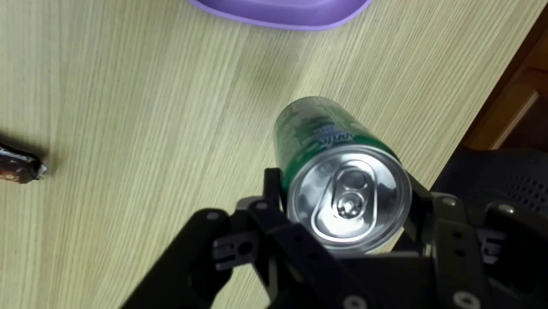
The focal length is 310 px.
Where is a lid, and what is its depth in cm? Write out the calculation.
Position in the image: (349, 196)
Edges: (308, 162), (396, 231)
Apparent size = √((396 − 308)² + (231 − 162)²) = 112 px
Physical size ≈ 5.1 cm
Distance from the camera = focal length × physical size / apparent size = 310 × 5.1 / 112 = 14.1 cm
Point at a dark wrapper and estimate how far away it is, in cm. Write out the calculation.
Position in the image: (23, 168)
Edges: (15, 181), (24, 151)
Apparent size = √((24 − 15)² + (181 − 151)²) = 31 px
Physical size ≈ 2.7 cm
Distance from the camera = focal length × physical size / apparent size = 310 × 2.7 / 31 = 27.0 cm
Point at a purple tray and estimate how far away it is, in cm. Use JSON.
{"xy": [307, 15], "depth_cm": 26.3}
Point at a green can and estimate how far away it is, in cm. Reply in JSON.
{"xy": [345, 179], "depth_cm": 13.6}
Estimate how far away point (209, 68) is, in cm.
27.6
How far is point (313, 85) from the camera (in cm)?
30.3
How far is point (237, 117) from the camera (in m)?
0.302
